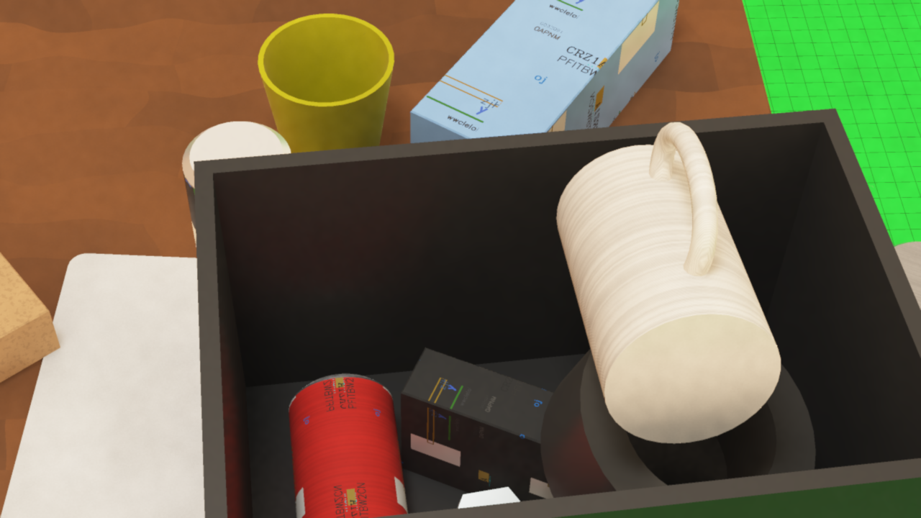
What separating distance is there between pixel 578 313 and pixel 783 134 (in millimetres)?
152

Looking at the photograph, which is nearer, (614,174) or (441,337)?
(614,174)

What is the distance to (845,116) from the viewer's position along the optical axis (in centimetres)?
203.9

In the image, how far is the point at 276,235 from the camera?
705mm

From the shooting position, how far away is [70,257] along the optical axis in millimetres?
856

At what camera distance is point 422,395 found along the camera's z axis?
711 millimetres

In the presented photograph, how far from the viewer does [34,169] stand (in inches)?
35.40

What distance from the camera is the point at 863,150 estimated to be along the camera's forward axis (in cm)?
199.9

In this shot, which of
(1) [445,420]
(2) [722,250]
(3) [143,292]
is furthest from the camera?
(3) [143,292]

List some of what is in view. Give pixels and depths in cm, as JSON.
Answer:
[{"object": "mug", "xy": [665, 293], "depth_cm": 58.7}, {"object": "cup", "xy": [327, 75], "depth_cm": 89.7}]

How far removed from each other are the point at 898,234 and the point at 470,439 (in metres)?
1.315

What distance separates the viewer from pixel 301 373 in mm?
793

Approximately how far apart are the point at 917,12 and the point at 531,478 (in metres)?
1.660

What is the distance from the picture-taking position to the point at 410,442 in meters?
0.742

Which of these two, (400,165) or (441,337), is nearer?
(400,165)

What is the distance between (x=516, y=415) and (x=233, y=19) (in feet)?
1.338

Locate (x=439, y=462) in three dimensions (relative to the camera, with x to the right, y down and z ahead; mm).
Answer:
(-11, 102, 746)

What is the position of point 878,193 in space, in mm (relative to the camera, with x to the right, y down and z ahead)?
(547, -85, 1949)
